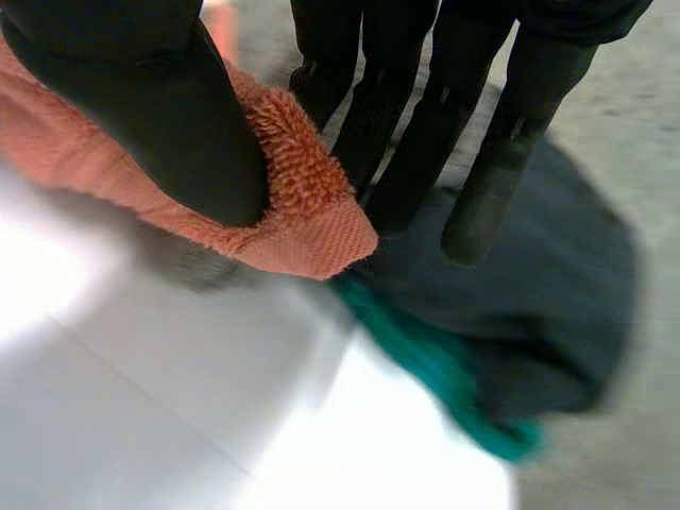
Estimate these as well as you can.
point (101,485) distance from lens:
0.29 m.
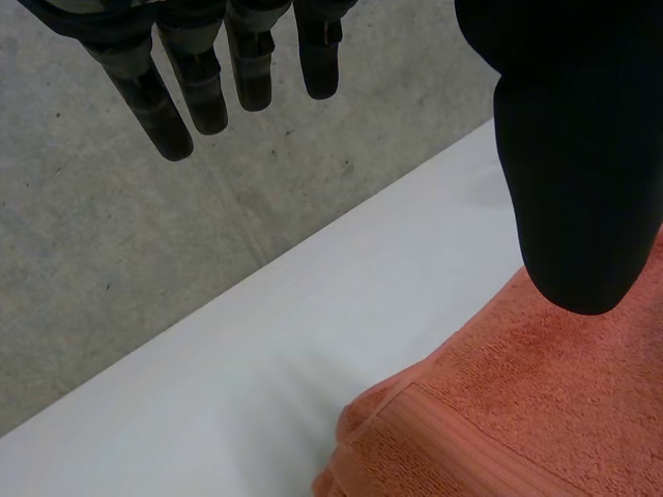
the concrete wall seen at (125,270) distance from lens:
0.57 m.
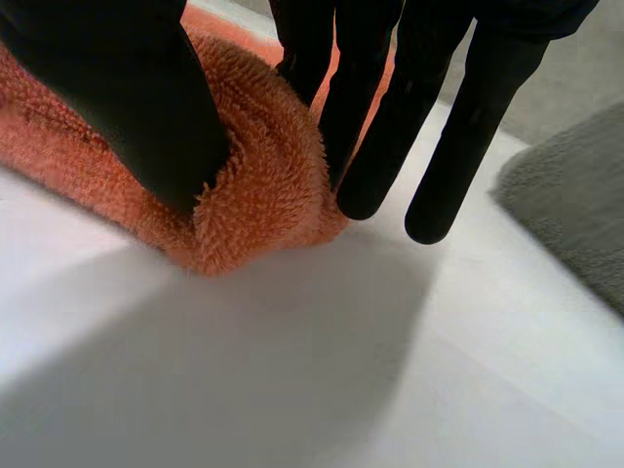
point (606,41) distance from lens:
0.49 m.
